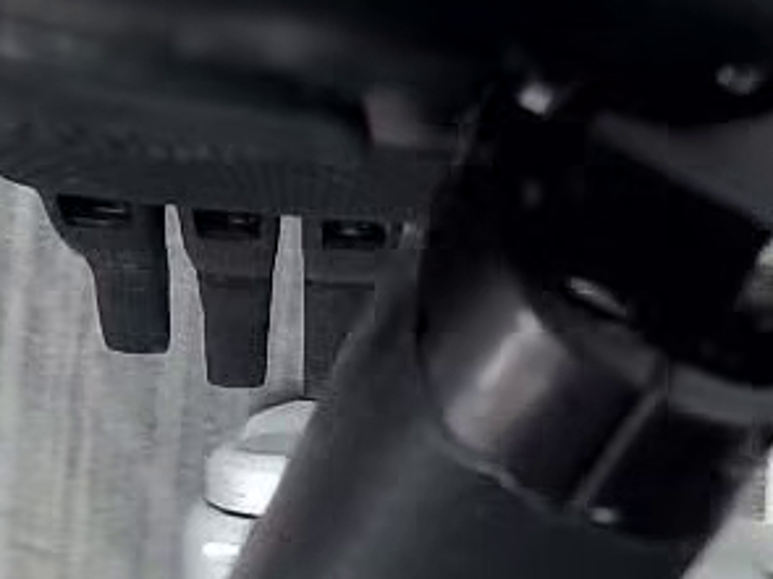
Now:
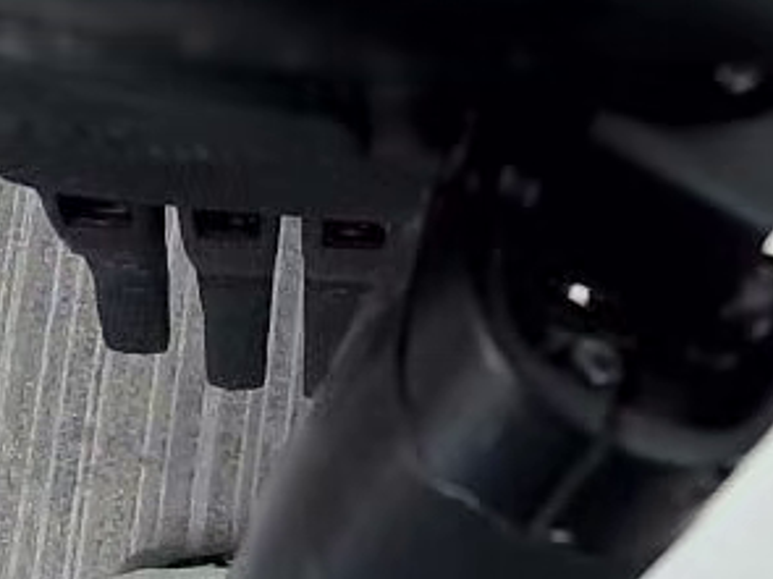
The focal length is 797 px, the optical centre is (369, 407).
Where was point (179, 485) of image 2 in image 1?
hidden
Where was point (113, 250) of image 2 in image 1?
on the gripper
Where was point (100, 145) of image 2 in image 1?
on the gripper
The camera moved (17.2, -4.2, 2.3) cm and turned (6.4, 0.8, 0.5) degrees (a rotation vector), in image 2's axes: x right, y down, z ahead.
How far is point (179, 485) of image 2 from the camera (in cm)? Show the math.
Match in image 1: hidden, so can't triangulate
Depth by eye ≈ 58.1 cm
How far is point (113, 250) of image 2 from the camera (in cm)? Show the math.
Match in image 1: it moves with the camera, so can't triangulate
Depth by eye ≈ 12.6 cm
